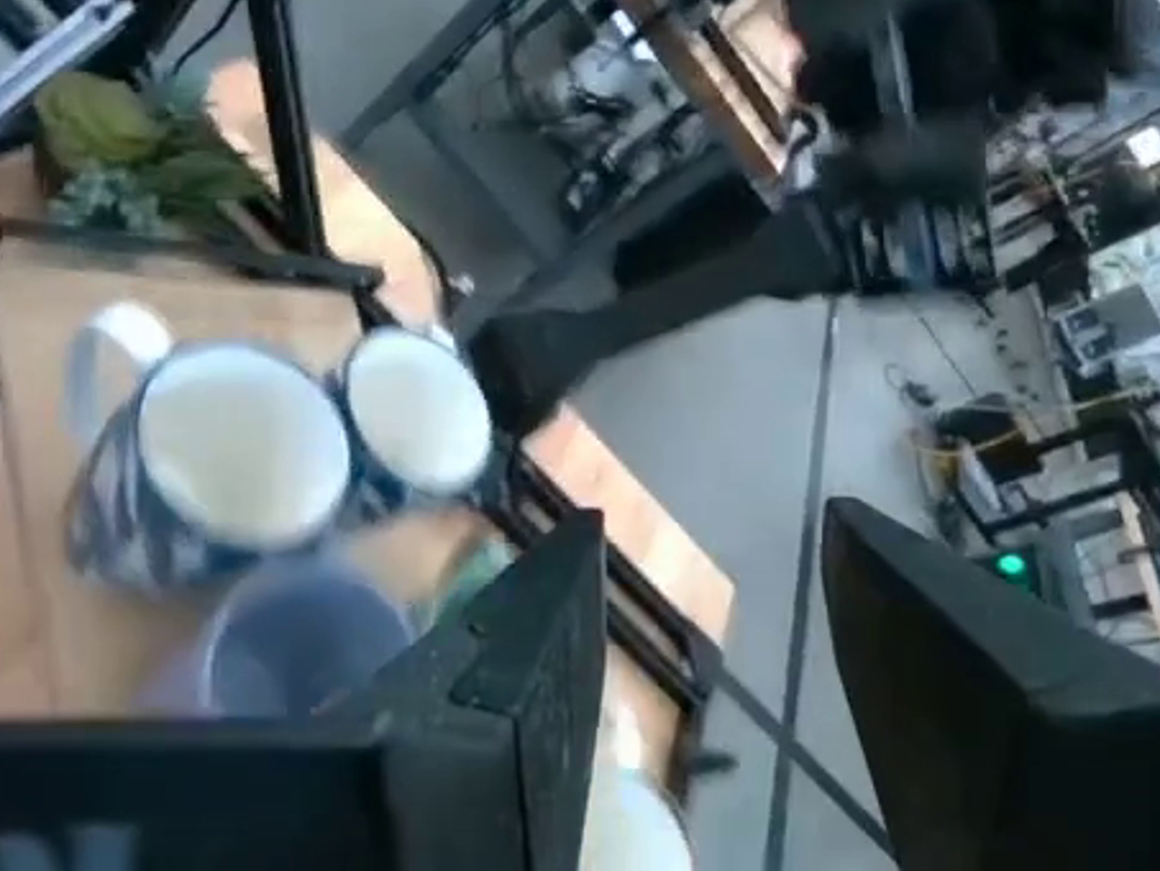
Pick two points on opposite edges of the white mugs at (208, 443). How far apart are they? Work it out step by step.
Real size ~ 8.7 cm
Edge pixels: (207, 345), (211, 578)
Size in the image = sqrt((211 - 207)**2 + (578 - 345)**2) = 233 px
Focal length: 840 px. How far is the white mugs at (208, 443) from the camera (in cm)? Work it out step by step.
Depth = focal length * real size / size in the image = 840 * 8.7 / 233 = 31.4 cm
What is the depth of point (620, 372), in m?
2.520
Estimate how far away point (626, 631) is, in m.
0.788
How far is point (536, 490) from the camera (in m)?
0.767
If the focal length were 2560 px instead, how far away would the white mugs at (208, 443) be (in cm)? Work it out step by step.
Depth = focal length * real size / size in the image = 2560 * 8.7 / 233 = 95.6 cm
